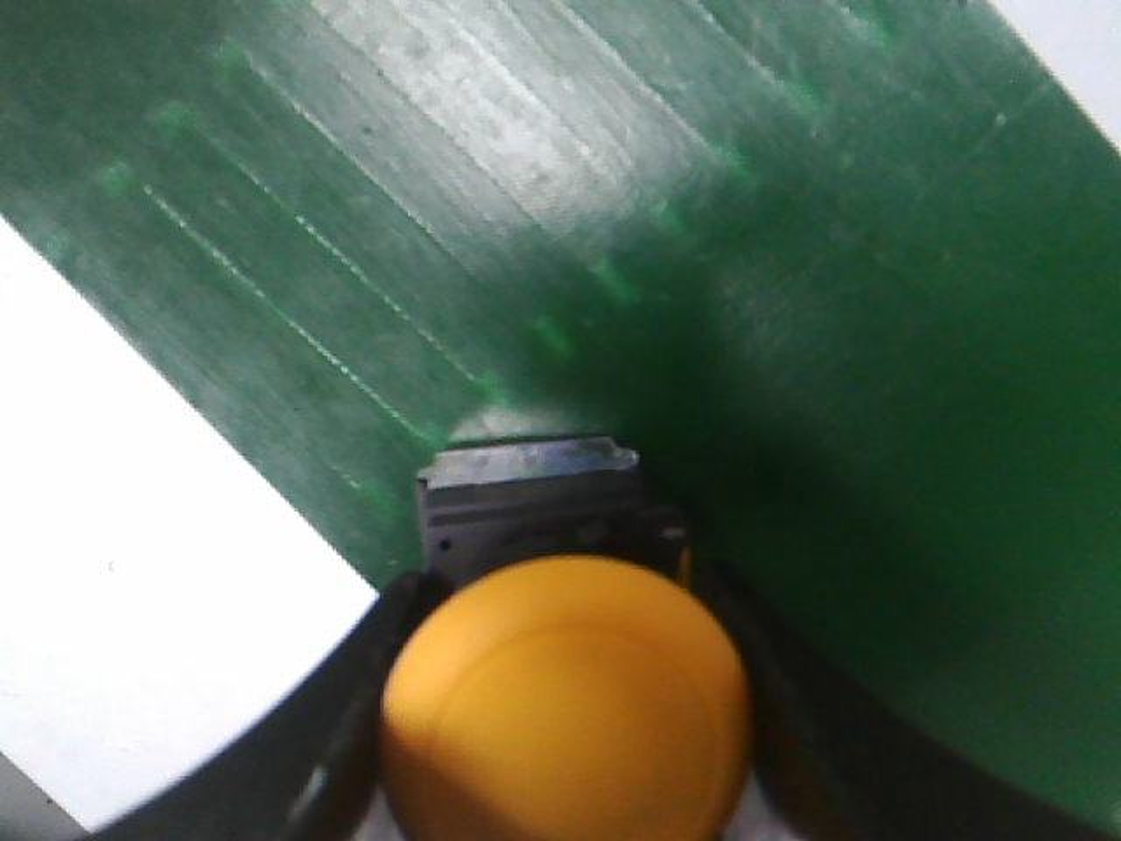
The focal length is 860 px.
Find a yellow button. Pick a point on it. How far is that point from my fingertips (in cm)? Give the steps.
Where the fingertips would meet: at (576, 636), depth ~ 11.7 cm
Yellow button: at (566, 705), depth ~ 8.1 cm
Forward = object depth - fingertip depth = 8.1 - 11.7 = -3.6 cm
Right of the fingertips ~ -0.2 cm
Down from the fingertips ~ -0.3 cm
Straight-line distance = sqrt(forward**2 + right**2 + down**2) = sqrt((-3.6)**2 + (-0.2)**2 + (-0.3)**2) = 3.6 cm
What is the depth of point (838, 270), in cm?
14.4
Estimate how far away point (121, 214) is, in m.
0.154
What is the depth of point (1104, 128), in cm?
13.7
